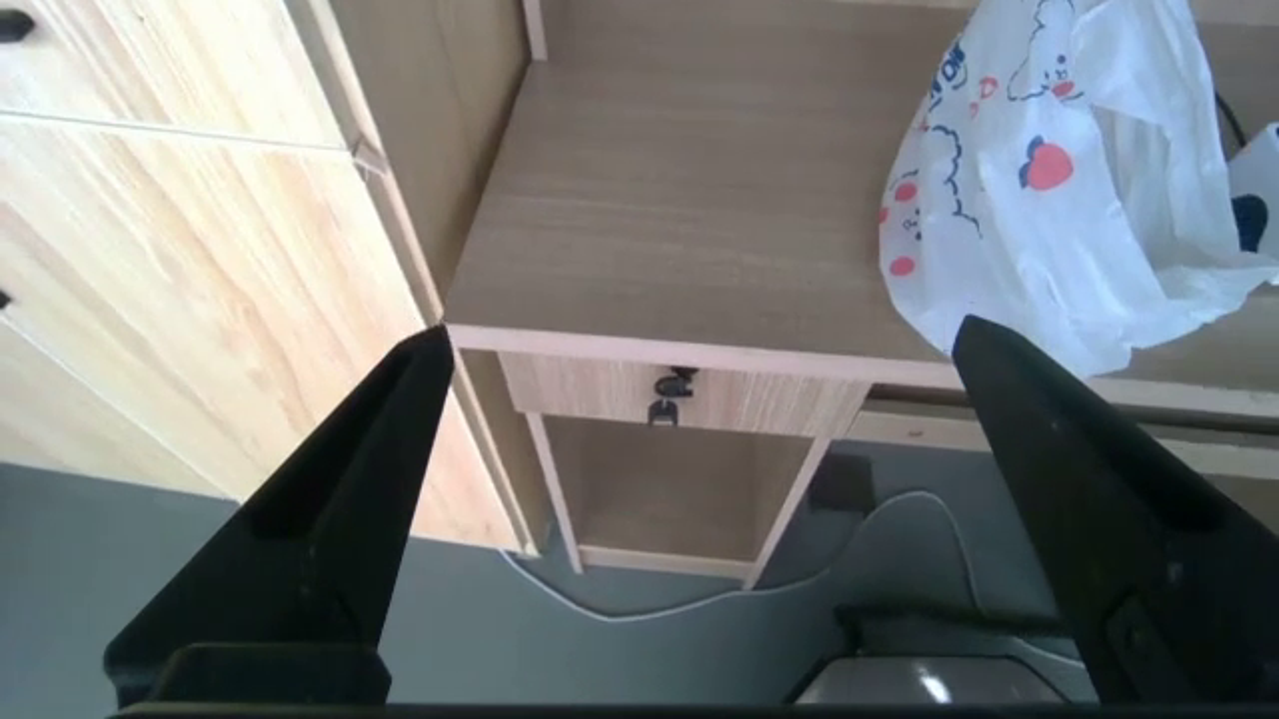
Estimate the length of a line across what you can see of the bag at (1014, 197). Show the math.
Physical span ≈ 25.7 cm
Edge pixels: (883, 244), (1218, 126)
Span in pixels = √((1218 - 883)² + (244 - 126)²) = 355 px
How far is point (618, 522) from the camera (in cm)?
101.5
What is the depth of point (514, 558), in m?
1.11
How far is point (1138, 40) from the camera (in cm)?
49.3
